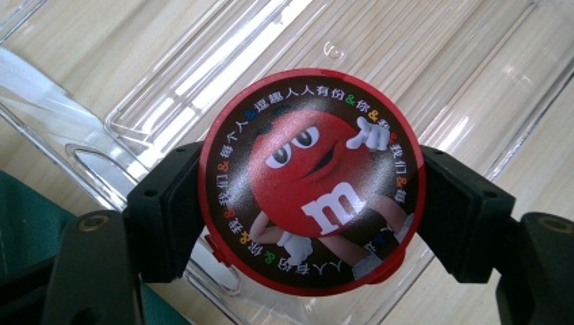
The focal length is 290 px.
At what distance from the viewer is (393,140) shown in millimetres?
85

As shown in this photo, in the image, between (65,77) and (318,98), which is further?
(65,77)

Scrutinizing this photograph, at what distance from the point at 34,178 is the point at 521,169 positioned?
29.5cm

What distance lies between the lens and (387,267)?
8.3cm

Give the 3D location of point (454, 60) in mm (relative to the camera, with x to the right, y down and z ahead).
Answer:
(108, -66, 188)

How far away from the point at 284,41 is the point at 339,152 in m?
0.126

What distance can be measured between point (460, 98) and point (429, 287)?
0.119 metres

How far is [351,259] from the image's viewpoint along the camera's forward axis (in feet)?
0.270

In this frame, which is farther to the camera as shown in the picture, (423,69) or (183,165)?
(423,69)

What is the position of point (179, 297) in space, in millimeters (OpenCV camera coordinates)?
(-62, 77, 168)

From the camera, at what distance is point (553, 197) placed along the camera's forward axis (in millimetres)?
183

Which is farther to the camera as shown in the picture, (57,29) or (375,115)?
(57,29)

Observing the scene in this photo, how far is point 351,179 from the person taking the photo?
0.083 metres

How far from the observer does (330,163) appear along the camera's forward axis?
82 millimetres

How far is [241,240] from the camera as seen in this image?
8.2 centimetres

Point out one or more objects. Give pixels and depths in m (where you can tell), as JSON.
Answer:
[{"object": "round red tin", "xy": [312, 179], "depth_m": 0.082}, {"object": "clear tray", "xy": [168, 102]}]

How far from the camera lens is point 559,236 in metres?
0.065

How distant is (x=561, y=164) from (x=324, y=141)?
19.3 centimetres
